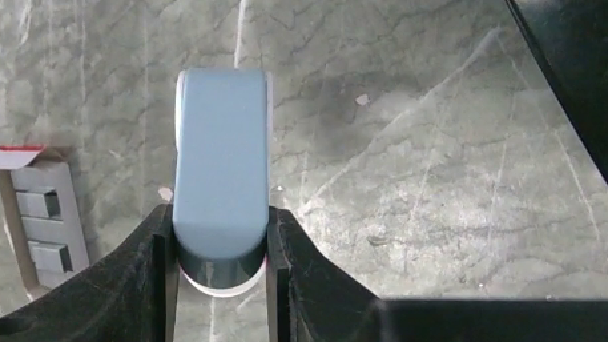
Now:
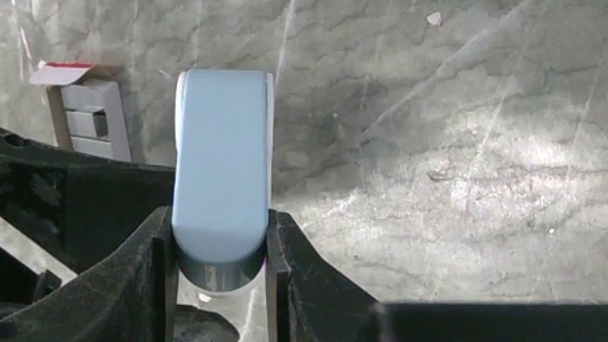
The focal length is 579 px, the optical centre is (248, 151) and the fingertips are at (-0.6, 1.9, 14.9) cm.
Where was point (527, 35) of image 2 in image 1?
[443, 113]
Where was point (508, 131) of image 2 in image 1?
[435, 197]
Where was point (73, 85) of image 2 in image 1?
[24, 168]
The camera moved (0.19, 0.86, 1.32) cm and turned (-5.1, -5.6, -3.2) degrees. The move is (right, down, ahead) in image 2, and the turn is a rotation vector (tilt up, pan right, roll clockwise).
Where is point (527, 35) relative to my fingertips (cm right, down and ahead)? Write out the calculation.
Match in image 1: (443, 113)
Lens distortion: small
Without the rotation = (443, 113) rotated by (5.1, 5.6, 3.2) degrees = (514, 71)
Shift in y = 71 - 35 = 36 px
Pixels from centre = 71 - 151 = -80 px
Depth = (focal length · move down - pixels from centre · move ahead) / shift = (579 · 0.86 - (-80) · 1.32) / 36 = (497.94 - (-105.6)) / 36 = 603.54 / 36 = 16.8 cm
Right of the camera = (x - centre x) · depth / focal length = (527 - 248) · 16.8 / 579 = 8.1 cm
Down from the camera = (y - centre y) · depth / focal length = (35 - 151) · 16.8 / 579 = -3.4 cm
Offset = (right, down, depth) - fingertips = (8.1, -3.4, 16.8) - (-0.6, 1.9, 14.9) = (8.7, -5.3, 1.9) cm
If I closed now, would that point be between the fingertips? no
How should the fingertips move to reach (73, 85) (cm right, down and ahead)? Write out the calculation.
Match in image 1: (24, 168)
Lens distortion: small
Without the rotation = (24, 168) rotated by (5.1, 5.6, 3.2) degrees = (87, 106)
Shift in y = 106 - 85 = 21 px
Pixels from centre = 106 - 151 = -45 px
Depth = (focal length · move down - pixels from centre · move ahead) / shift = (579 · 0.86 - (-45) · 1.32) / 21 = (497.94 - (-59.4)) / 21 = 557.34 / 21 = 26.5 cm
Right of the camera = (x - centre x) · depth / focal length = (73 - 248) · 26.5 / 579 = -8.0 cm
Down from the camera = (y - centre y) · depth / focal length = (85 - 151) · 26.5 / 579 = -3.0 cm
Offset = (right, down, depth) - fingertips = (-8.0, -3.0, 26.5) - (-0.6, 1.9, 14.9) = (-7.4, -4.9, 11.6) cm
If I closed now, would that point be between the fingertips? no
